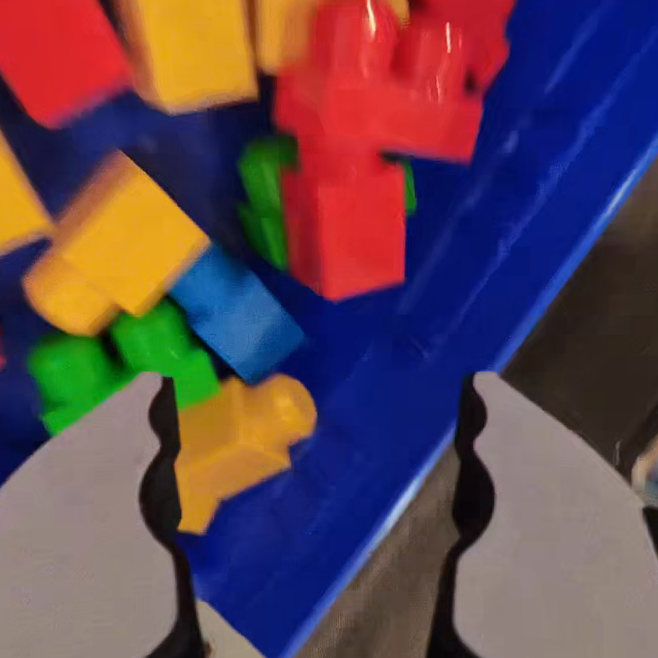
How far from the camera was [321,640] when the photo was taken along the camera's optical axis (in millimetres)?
1548

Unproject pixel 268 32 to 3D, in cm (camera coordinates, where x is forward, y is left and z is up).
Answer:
(21.1, 1.9, 8.8)

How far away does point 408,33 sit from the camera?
214 mm

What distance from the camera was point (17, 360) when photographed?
0.241 meters

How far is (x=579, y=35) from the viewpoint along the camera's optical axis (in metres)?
0.248

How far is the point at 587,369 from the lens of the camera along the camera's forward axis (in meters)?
1.356

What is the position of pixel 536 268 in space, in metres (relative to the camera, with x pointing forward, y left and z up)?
(0.225, -0.071, 0.018)

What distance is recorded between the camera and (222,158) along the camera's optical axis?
25.0 centimetres

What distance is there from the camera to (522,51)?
0.854 ft

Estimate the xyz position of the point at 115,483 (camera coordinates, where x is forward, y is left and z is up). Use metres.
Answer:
(0.091, 0.032, -0.024)

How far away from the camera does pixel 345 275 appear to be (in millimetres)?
220

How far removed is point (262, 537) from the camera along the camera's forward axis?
260mm
